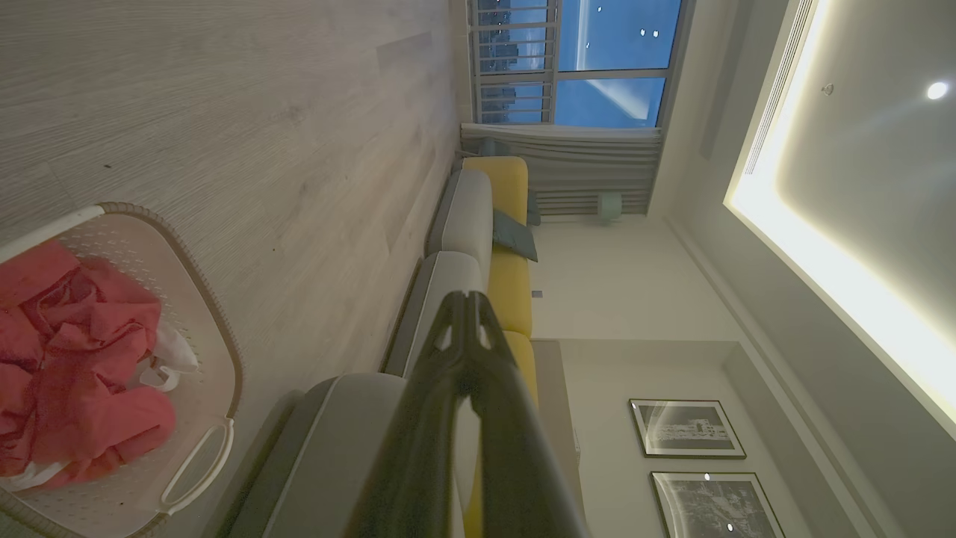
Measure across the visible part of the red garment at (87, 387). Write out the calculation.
Real size ≈ 22.8 cm
Edge pixels: (87, 259), (87, 480)
Apparent size = 480 - 259 = 221 px
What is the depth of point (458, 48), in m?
3.556
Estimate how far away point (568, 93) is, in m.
4.195
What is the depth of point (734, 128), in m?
3.528
